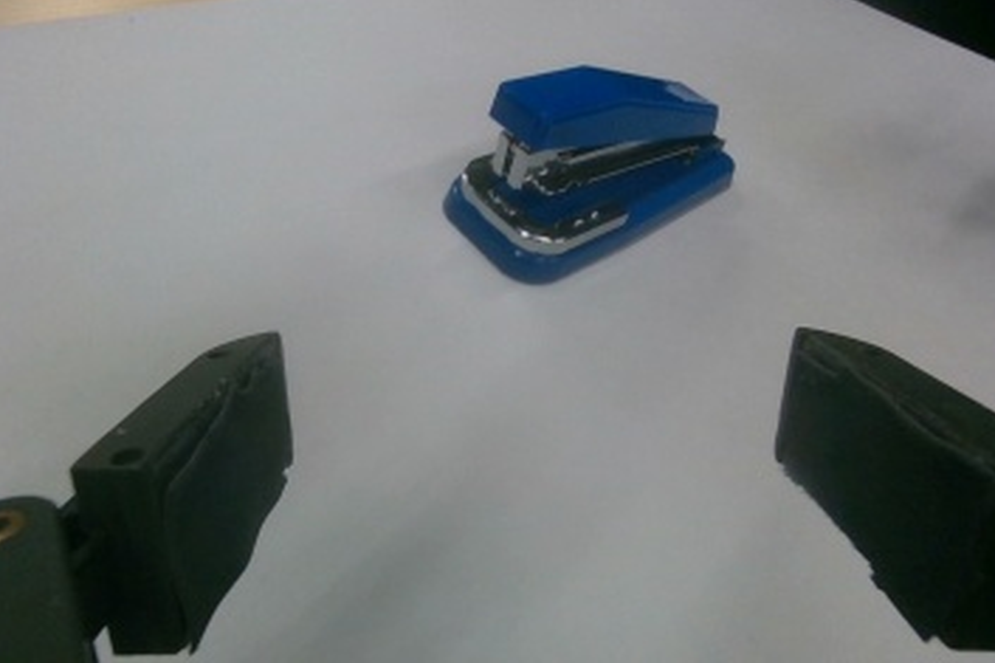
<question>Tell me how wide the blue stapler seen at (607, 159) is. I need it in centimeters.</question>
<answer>about 7.0 centimeters</answer>
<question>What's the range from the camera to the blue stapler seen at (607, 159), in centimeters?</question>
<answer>about 23.2 centimeters</answer>
